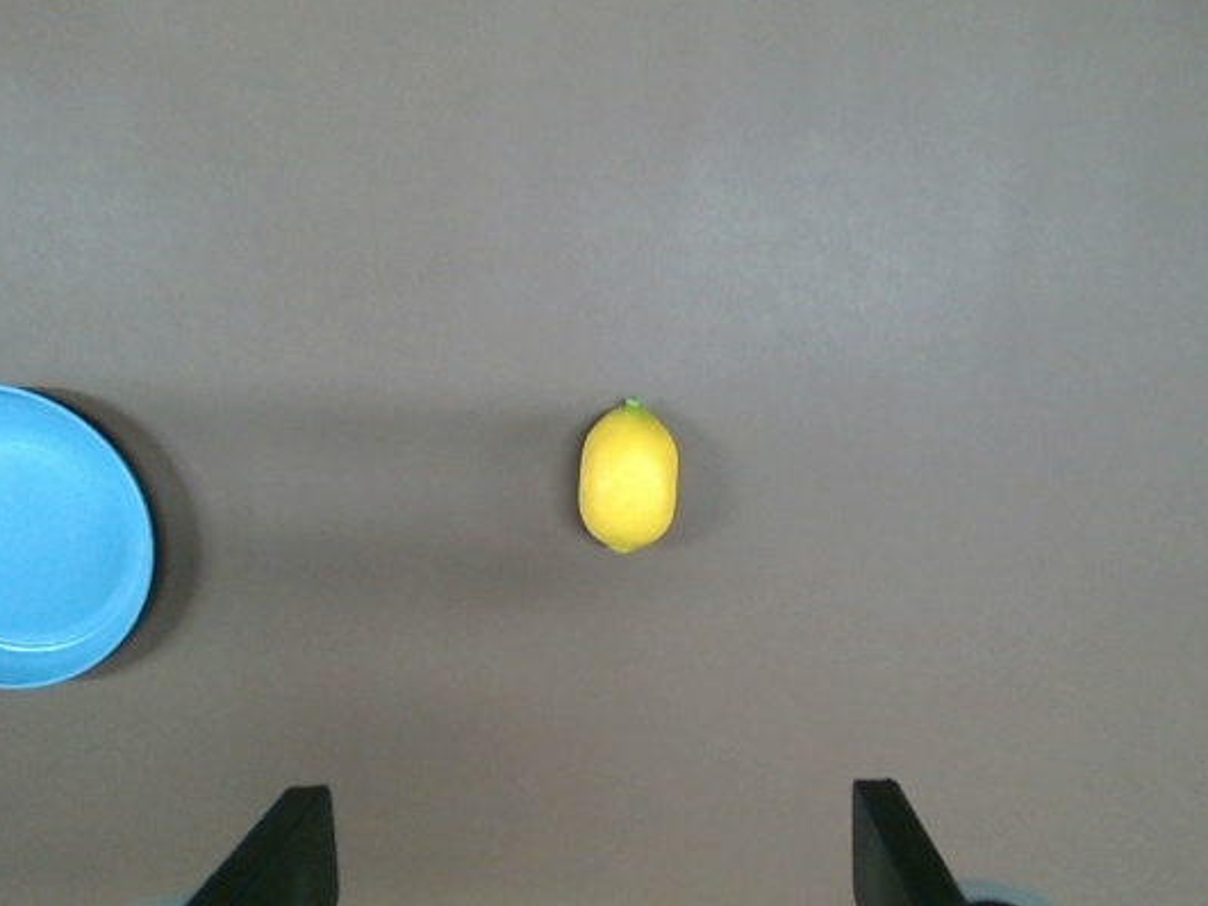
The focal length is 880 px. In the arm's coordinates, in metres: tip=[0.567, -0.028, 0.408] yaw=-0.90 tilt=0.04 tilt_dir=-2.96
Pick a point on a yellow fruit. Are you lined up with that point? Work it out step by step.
Yellow fruit: at (631, 456)
Spot straight below the gripper: (640, 483)
Error right in the image ≈ -0.005 m
Error up in the image ≈ 0.015 m
Image right, in the arm's axes = (cos(yaw), sin(yaw)) = (cos(-0.90), sin(-0.90)) = (0.622, -0.783)
Image up, in the arm's axes = (-sin(yaw), cos(yaw)) = (0.783, 0.622)
Move = error right · image right + error up · image up = -0.005 · (0.622, -0.783) + 0.015 · (0.783, 0.622) = (0.009, 0.013) m
Goal = tip + move = (0.567, -0.028) + (0.009, 0.013) = (0.576, -0.015) m
Distance to move = √(0.009² + 0.013²) = 0.016 m
Lined up (within 0.02 m)? 0.016 < 0.02, so yes
